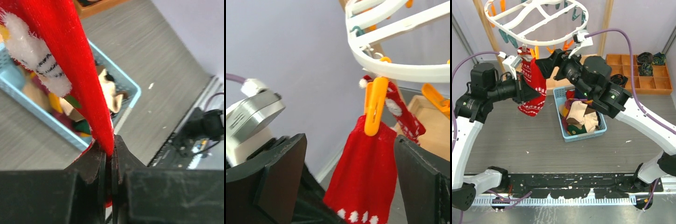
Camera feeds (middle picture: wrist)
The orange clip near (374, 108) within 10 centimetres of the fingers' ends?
yes
